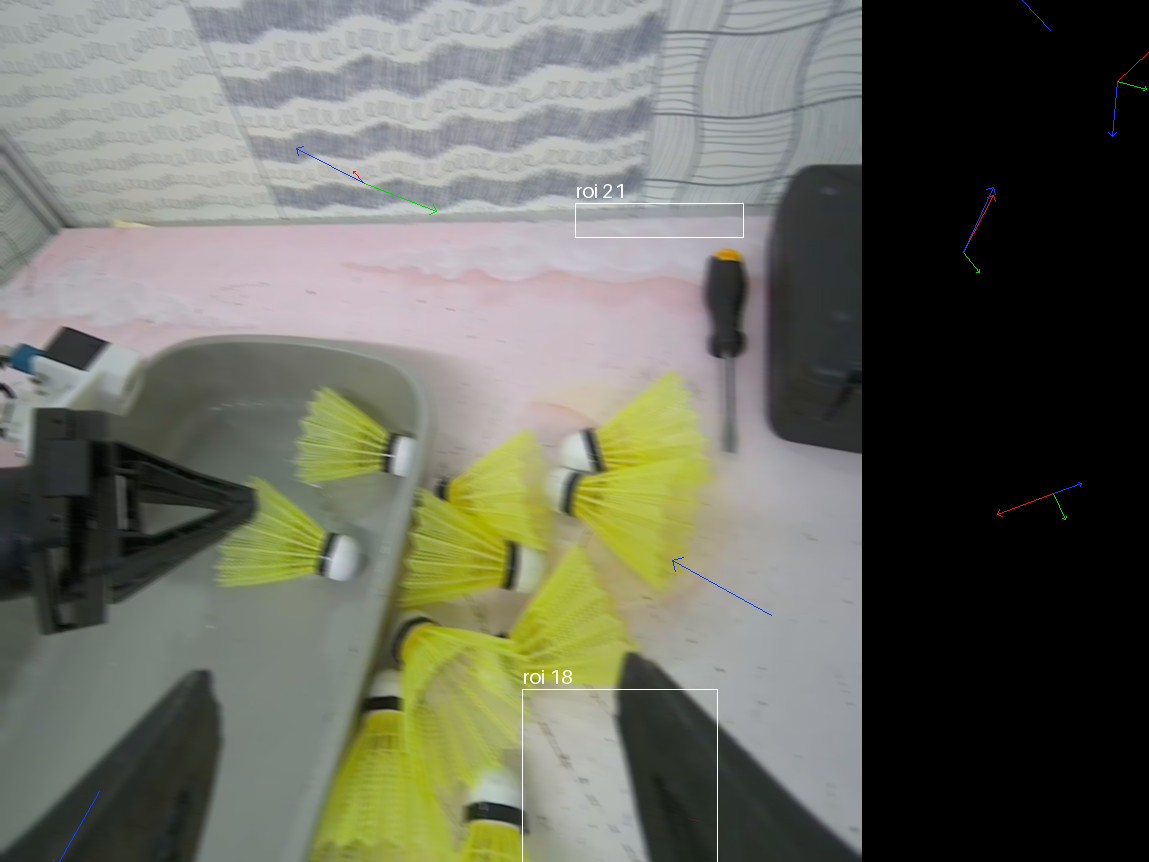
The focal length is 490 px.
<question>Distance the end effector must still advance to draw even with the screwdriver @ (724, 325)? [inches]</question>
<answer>That'd be 10 inches.</answer>
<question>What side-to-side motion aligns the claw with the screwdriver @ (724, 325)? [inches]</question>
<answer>8 inches to the right, approximately.</answer>
